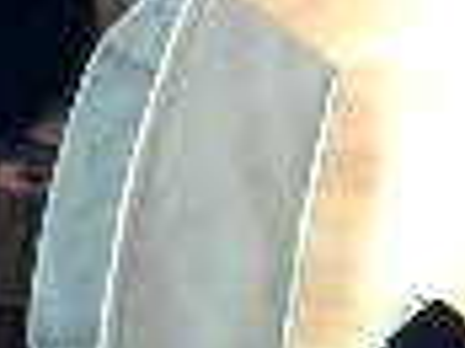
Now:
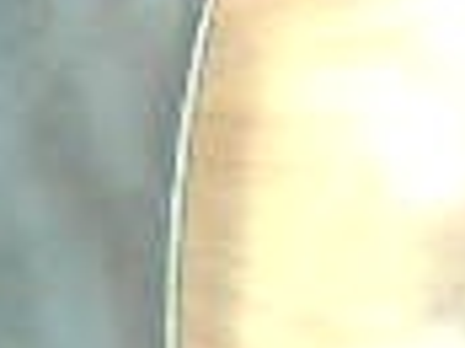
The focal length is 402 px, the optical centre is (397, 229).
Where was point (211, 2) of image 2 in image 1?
[335, 87]
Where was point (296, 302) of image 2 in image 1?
[406, 263]
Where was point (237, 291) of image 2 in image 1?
[357, 266]
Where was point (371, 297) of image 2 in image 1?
[459, 251]
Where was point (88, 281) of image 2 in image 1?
[246, 255]
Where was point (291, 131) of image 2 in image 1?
[403, 165]
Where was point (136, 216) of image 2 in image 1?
[279, 217]
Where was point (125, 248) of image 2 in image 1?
[270, 238]
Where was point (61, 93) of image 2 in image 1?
[249, 126]
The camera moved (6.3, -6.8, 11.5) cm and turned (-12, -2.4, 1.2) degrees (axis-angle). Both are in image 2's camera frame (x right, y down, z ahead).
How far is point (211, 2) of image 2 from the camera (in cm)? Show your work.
In image 1: (335, 87)
Lens distortion: too large to triangulate
Depth by eye ≈ 21.2 cm
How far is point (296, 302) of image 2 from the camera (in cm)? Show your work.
In image 1: (406, 263)
Lens distortion: small
Without the rotation = (406, 263) rotated by (12, 2.4, -1.2) degrees = (423, 178)
Shift in x = 423 − 296 = 127 px
Pixels from centre = 423 − 397 = 26 px
Depth = (focal length × move right − pixels from centre × move ahead) / shift = (402 × 6.3 − 26 × 11.5) / 127 = (2532.6 − 299) / 127 = 2233.6 / 127 = 17.6 cm
